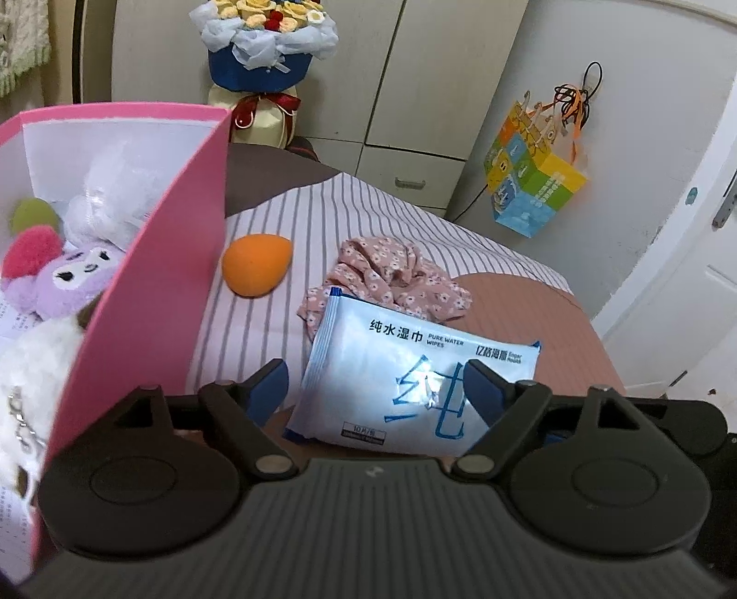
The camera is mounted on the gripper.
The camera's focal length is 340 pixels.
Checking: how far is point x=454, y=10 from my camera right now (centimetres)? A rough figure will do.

65 cm

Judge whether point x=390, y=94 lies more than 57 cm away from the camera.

Yes

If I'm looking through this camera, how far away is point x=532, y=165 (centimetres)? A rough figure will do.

59 cm

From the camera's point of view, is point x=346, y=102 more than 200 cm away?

No

